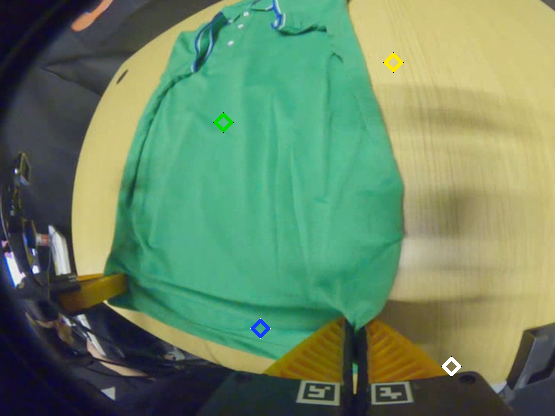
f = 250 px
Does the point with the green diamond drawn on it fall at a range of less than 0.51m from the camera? yes
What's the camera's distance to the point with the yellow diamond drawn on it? 0.165m
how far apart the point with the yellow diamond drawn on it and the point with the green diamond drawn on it 0.173m
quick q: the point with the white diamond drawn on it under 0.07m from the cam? no
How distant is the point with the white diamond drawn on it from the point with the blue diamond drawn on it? 0.166m
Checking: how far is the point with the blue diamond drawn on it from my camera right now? 0.189m
